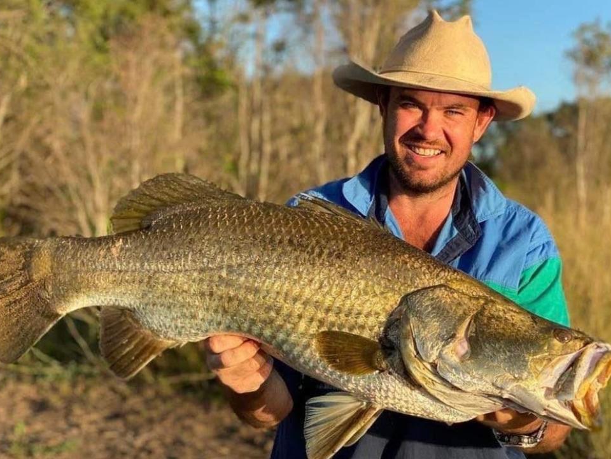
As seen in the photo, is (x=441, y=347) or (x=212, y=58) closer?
(x=441, y=347)

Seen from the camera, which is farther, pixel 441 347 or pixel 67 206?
pixel 67 206

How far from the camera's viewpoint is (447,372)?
206 centimetres

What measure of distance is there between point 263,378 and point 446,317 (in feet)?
2.59

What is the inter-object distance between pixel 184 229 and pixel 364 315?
66 centimetres

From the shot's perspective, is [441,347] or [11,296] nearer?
[441,347]

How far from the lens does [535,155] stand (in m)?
19.6

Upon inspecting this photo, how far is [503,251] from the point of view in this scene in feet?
9.01

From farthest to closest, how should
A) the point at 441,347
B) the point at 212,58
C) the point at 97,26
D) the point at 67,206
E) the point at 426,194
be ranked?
the point at 212,58 > the point at 97,26 > the point at 67,206 > the point at 426,194 > the point at 441,347

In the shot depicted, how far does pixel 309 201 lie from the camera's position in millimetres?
2410

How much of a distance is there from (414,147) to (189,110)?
878 centimetres

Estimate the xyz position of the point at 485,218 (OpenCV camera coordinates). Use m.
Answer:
(0.70, -0.04, 2.85)

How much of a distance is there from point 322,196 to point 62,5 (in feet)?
32.6

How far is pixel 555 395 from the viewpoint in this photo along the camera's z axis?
192cm

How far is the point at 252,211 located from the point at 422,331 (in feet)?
2.23

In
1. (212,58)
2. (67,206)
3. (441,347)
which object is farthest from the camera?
(212,58)

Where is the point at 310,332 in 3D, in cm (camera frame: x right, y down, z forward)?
(1, 31, 220)

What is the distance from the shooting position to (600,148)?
1740 centimetres

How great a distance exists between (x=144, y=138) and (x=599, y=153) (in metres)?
12.3

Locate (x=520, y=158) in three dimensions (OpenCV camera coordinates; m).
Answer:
(6.46, -2.14, 21.98)

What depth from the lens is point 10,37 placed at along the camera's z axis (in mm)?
7172

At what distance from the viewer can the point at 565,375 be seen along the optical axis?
6.30 feet

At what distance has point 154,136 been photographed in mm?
8734
